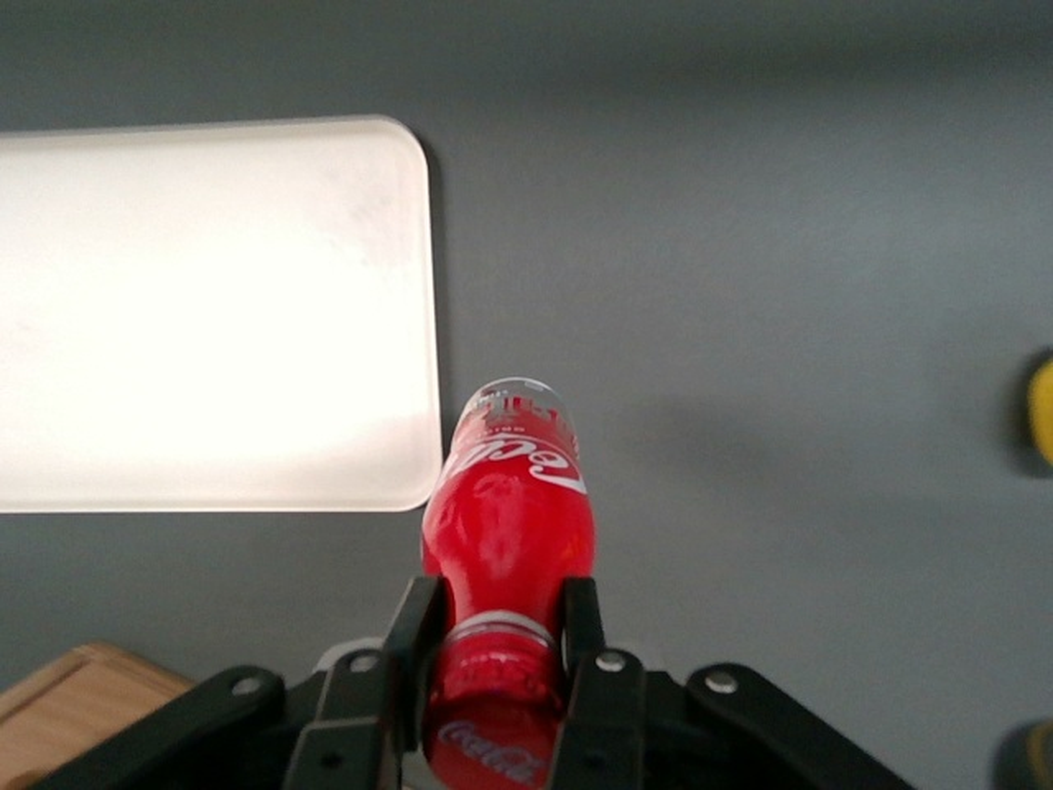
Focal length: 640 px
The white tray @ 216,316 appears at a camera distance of 17.6 in.
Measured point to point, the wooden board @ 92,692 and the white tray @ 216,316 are 11.5 in apart.
